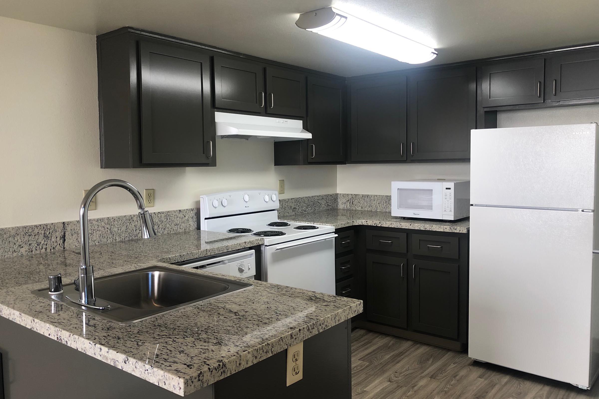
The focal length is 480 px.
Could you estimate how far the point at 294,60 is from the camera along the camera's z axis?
3.44 m

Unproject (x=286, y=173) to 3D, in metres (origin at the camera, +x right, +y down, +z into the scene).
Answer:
(-0.11, -0.22, 4.05)

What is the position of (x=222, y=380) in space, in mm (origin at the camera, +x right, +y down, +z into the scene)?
(-176, 411, 1094)

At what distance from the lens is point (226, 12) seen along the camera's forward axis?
2.35 metres

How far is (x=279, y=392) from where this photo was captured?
1266 mm

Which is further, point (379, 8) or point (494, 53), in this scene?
point (494, 53)

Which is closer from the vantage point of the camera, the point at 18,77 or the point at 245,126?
the point at 18,77

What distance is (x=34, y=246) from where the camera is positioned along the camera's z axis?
2.48 meters

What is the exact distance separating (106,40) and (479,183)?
7.67ft

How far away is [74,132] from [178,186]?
741 millimetres

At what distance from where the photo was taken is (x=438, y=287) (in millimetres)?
3350

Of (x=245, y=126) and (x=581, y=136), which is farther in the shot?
(x=245, y=126)

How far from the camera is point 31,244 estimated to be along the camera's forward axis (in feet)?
8.10

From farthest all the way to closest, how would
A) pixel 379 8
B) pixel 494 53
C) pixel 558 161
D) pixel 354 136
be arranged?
pixel 354 136, pixel 494 53, pixel 558 161, pixel 379 8

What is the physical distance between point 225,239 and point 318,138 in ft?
4.49

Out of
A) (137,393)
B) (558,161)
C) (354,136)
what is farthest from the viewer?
(354,136)

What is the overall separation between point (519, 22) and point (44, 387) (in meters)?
2.73

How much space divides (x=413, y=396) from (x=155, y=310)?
6.04 ft

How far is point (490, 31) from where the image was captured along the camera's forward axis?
271 centimetres

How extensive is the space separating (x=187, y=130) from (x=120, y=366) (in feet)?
6.42

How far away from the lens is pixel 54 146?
2.58 m

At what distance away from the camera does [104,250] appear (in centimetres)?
248

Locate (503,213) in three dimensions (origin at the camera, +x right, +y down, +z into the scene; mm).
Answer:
(1220, 83, 2883)
